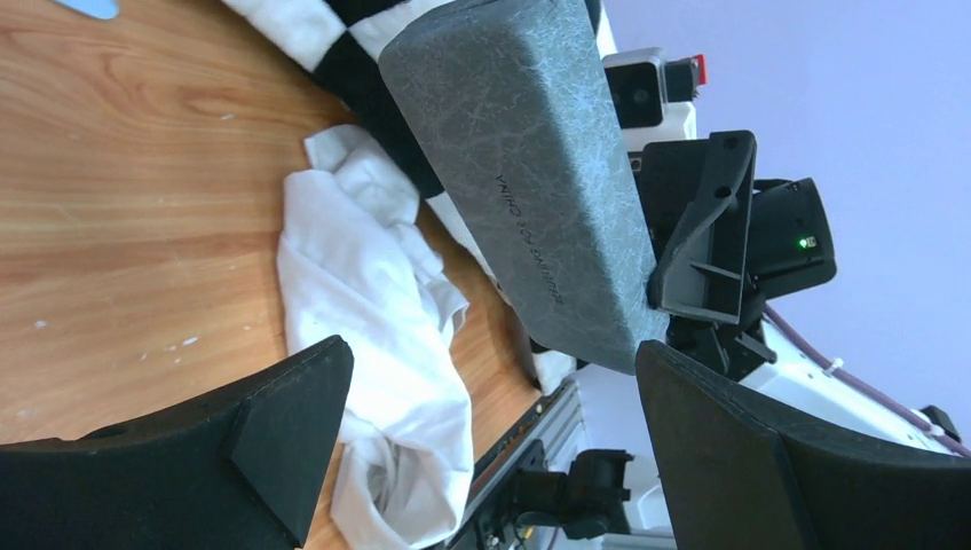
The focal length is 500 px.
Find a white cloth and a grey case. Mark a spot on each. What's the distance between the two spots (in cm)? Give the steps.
White cloth: pixel (369, 291), depth ≈ 33.9 cm
Grey case: pixel (490, 65), depth ≈ 14.0 cm
Difference across the image ≈ 10.9 cm
Depth difference = 33.9 - 14.0 = 19.9 cm
Total distance = √(difference across the image² + depth difference²) = √(10.9² + 19.9²) = 22.7 cm
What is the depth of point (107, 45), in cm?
27.0
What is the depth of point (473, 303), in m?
0.598
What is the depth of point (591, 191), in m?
0.159
